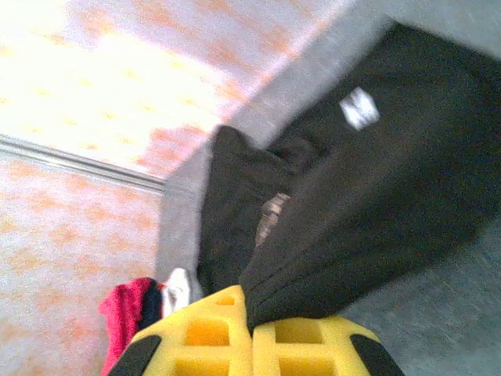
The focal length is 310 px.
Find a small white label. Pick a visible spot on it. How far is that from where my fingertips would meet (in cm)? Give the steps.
Where the fingertips would meet: at (254, 300), depth ≈ 9.3 cm
Small white label: at (358, 108), depth ≈ 35.1 cm
Forward = object depth - fingertip depth = 35.1 - 9.3 = 25.8 cm
Right of the fingertips ≈ 12.1 cm
Down from the fingertips ≈ -12.4 cm
Total distance = √(forward² + right² + down²) = √(25.8² + 12.1² + (-12.4)²) = 31.1 cm
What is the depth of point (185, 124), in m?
0.704
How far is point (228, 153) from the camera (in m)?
0.566
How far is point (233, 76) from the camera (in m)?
0.583
